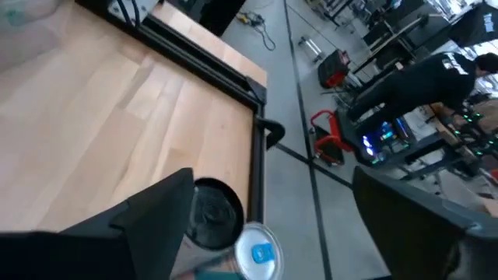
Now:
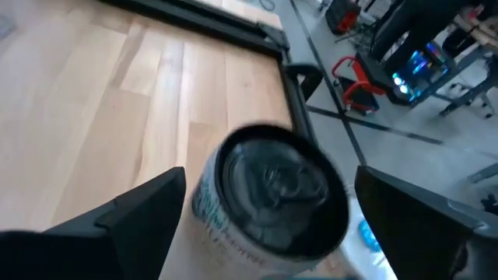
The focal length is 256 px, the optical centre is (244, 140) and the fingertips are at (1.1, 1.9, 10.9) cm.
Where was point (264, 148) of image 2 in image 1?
[209, 193]
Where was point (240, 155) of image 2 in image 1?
[196, 193]
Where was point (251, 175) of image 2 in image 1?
[197, 205]
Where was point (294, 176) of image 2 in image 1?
[219, 212]
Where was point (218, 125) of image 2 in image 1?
[191, 154]
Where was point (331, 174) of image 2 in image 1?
[238, 216]
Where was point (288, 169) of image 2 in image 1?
[216, 207]
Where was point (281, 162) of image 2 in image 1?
[215, 202]
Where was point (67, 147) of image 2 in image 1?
[73, 151]
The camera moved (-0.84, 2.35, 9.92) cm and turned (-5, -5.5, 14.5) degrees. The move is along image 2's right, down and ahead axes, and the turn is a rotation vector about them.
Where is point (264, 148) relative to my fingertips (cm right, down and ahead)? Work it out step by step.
In image 1: (209, 193)
Lens distortion: small
Without the rotation = (209, 193) rotated by (5, 5.5, -14.5) degrees = (245, 174)
Disparity in y = 174 - 148 = 26 px
Pixels from centre = 174 - 140 = 34 px
Depth = (focal length * move down - pixels from centre * move ahead) / disparity = (256 * 2.35 - 34 * 9.92) / 26 = (601.6 - 337.28) / 26 = 264.32 / 26 = 10.2 cm
Right of the camera = (x - centre x) * depth / focal length = (264 - 244) * 10.2 / 256 = 0.8 cm
Down from the camera = (y - centre y) * depth / focal length = (148 - 140) * 10.2 / 256 = 0.3 cm
Offset = (right, down, depth) - fingertips = (0.8, 0.3, 10.2) - (1.1, 1.9, 10.9) = (-0.3, -1.6, -0.7) cm
Between the fingers? maybe
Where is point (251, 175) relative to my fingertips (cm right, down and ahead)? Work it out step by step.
In image 1: (197, 205)
Lens distortion: small, but the shift is too small to rely on once the turn is undone
Depth ~ 9.3 cm
Right of the camera = (x - centre x) * depth / focal length = (251 - 244) * 9.3 / 256 = 0.3 cm
Down from the camera = (y - centre y) * depth / focal length = (175 - 140) * 9.3 / 256 = 1.3 cm
Offset = (right, down, depth) - fingertips = (0.3, 1.3, 9.3) - (1.1, 1.9, 10.9) = (-0.8, -0.6, -1.6) cm
Between the fingers? maybe
